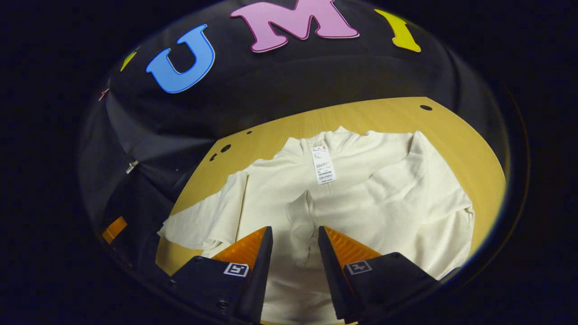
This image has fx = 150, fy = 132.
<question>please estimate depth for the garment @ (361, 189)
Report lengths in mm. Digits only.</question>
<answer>228</answer>
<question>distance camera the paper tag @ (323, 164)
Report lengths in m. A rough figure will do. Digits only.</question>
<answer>0.31</answer>
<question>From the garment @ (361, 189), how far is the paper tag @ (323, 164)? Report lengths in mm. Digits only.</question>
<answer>108</answer>
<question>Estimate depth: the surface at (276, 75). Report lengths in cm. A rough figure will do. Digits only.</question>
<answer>40</answer>
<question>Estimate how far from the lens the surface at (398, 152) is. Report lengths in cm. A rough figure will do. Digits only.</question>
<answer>25</answer>
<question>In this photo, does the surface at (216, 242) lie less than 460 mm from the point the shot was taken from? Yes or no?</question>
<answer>Yes.</answer>
